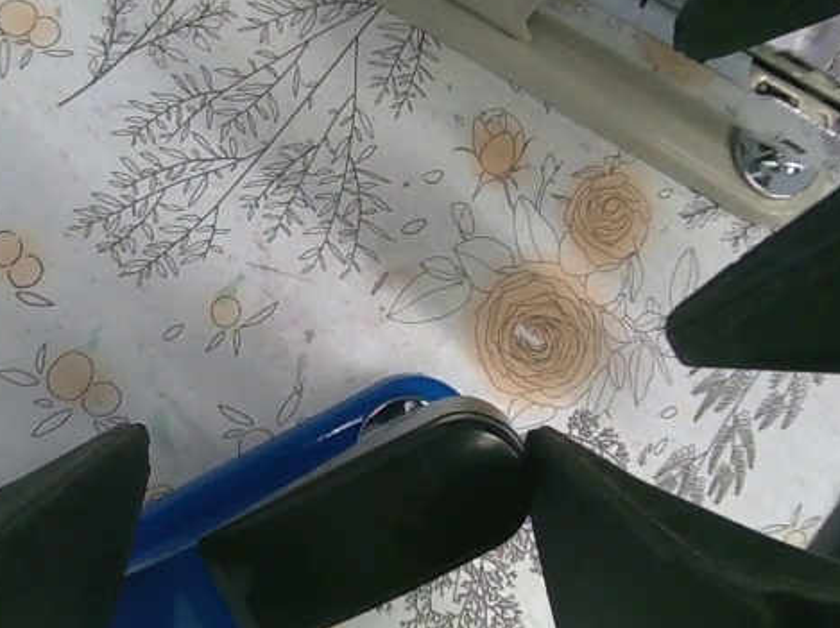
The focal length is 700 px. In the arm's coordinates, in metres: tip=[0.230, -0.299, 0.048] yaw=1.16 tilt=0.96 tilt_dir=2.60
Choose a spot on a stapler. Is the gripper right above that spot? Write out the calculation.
Stapler: pixel (749, 124)
Going straight down, the gripper lands at: (331, 439)
Gap right in the image ≈ 0.118 m
Gap up in the image ≈ 0.084 m
Image right, in the arm's axes = (cos(yaw), sin(yaw)) = (cos(1.16), sin(1.16)) = (0.399, 0.917)
Image up, in the arm's axes = (-sin(yaw), cos(yaw)) = (-0.917, 0.399)
Move = gap right × image right + gap up × image up = 0.118 × (0.399, 0.917) + 0.084 × (-0.917, 0.399) = (-0.030, 0.142) m
New position = tip + move = (0.230, -0.299) + (-0.030, 0.142) = (0.200, -0.157) m
Distance to move = √((-0.030)² + 0.142²) = 0.145 m
Lined up (within 0.02 m)? 0.145 ≥ 0.02, so no
